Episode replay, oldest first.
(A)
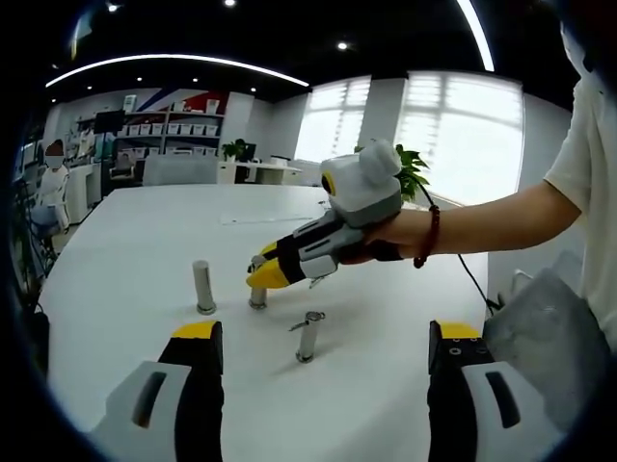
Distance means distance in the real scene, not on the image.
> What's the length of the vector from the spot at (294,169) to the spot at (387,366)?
About 3.41 metres.
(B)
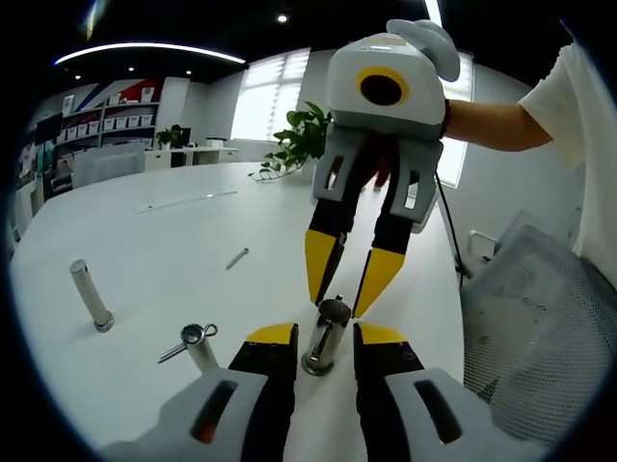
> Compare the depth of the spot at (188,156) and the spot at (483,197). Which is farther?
Looks like the spot at (188,156).
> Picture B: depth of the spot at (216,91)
Around 3.60 metres.
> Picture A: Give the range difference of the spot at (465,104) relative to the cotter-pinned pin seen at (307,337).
1.51 metres behind.
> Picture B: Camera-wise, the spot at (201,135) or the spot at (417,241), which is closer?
The spot at (417,241) is in front.
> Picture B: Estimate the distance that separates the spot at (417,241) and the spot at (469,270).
They're about 0.98 metres apart.
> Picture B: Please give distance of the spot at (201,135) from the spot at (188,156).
Around 1.44 metres.
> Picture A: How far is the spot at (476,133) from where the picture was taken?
1.67 metres.
